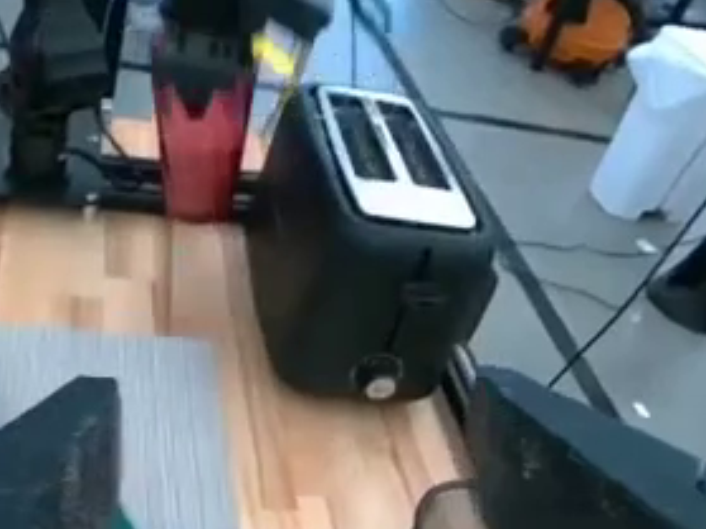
Question: What is the distance between the camera and the spot at column 537, row 353, in cm? Return JSON.
Answer: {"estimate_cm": 230.8}

Question: Please report the distance between the lens and the spot at column 636, row 206. Measure in cm. Return JSON.
Answer: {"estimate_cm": 314.5}

Question: How far from the camera would you say the spot at column 459, row 54 is, in cm? Return JSON.
Answer: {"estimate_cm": 398.6}

Question: Measure the spot at column 537, row 353 to the spot at column 368, row 466, straight line. Measure in cm. Return JSON.
Answer: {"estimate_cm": 172.9}

Question: distance from the spot at column 636, row 206 to the spot at column 299, row 499, in cm? Return JSON.
Answer: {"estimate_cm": 277.6}

